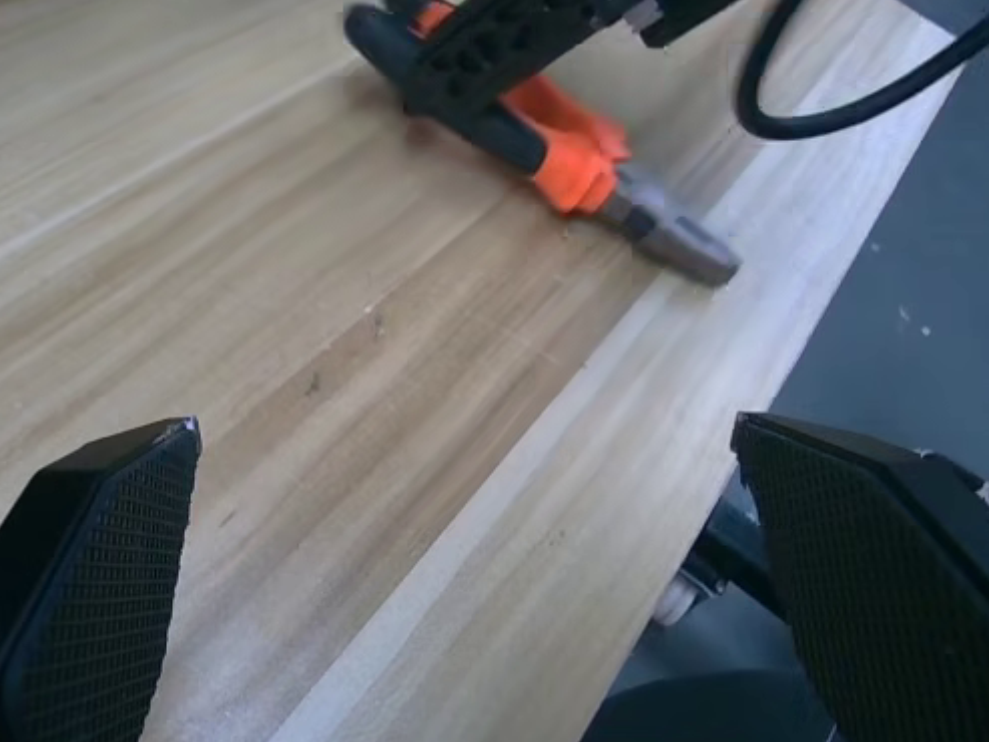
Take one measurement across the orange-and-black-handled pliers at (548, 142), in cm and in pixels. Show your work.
Actual size ≈ 15.7 cm
Edge pixels: (356, 5), (733, 274)
Size in the image = √((733 − 356)² + (274 − 5)²) = 463 px
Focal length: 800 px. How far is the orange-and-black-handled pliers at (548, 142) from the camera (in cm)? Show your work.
Depth = focal length × actual size ÷ size in the image = 800 × 15.7 ÷ 463 = 27.1 cm
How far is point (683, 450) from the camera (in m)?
0.235
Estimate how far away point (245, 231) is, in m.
0.237
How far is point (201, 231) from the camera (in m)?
0.233
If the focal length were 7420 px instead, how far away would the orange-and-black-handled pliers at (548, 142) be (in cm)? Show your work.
Depth = focal length × actual size ÷ size in the image = 7420 × 15.7 ÷ 463 = 251.6 cm
